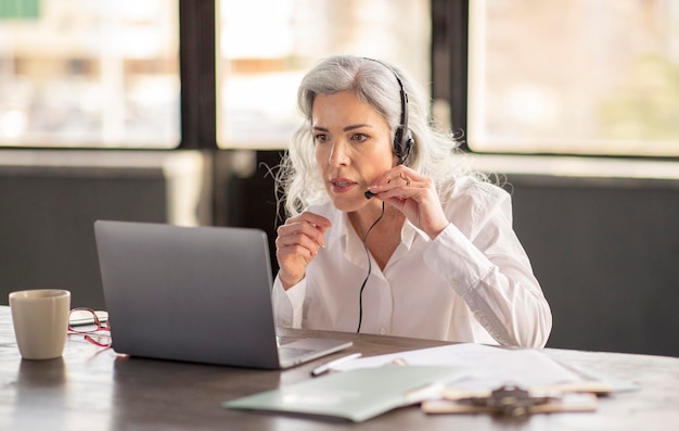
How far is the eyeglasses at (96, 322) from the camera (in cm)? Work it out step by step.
Opposite edges: (67, 327), (111, 345)
Actual size across the line of sight ≈ 7.8 cm
Apparent size = sqrt((111 - 67)^2 + (345 - 327)^2) = 48 px
Focal length ≈ 1690 px
Distance = focal length * actual size / apparent size = 1690 * 7.8 / 48 = 274.6 cm
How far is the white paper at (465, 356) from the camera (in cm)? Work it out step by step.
Opposite edges: (332, 368), (568, 368)
Actual size across the line of sight ≈ 33.1 cm
Apparent size = 568 - 332 = 236 px
Distance = focal length * actual size / apparent size = 1690 * 33.1 / 236 = 237.0 cm
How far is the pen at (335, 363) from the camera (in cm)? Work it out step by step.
Opposite edges: (310, 375), (359, 352)
Actual size across the line of sight ≈ 7.6 cm
Apparent size = sqrt((359 - 310)^2 + (375 - 352)^2) = 54 px
Distance = focal length * actual size / apparent size = 1690 * 7.6 / 54 = 237.9 cm
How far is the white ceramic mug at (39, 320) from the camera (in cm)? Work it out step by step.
Opposite edges: (39, 289), (39, 360)
Actual size across the line of sight ≈ 10.5 cm
Apparent size = 360 - 289 = 71 px
Distance = focal length * actual size / apparent size = 1690 * 10.5 / 71 = 249.9 cm
